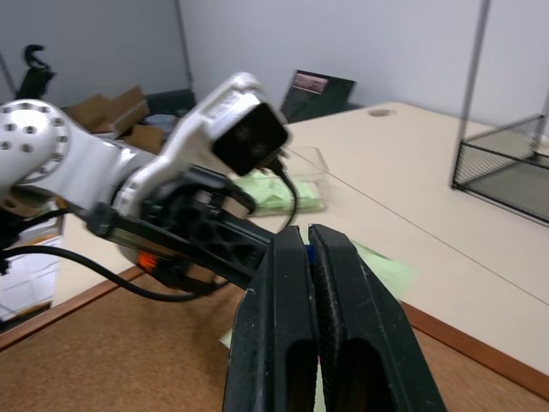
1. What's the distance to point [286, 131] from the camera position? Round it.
around 8 inches
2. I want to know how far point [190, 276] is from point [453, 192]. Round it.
around 15 inches
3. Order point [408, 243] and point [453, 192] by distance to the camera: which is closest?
point [408, 243]
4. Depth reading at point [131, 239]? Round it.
around 6 inches
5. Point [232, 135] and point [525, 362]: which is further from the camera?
point [525, 362]
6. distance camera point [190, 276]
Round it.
around 7 inches
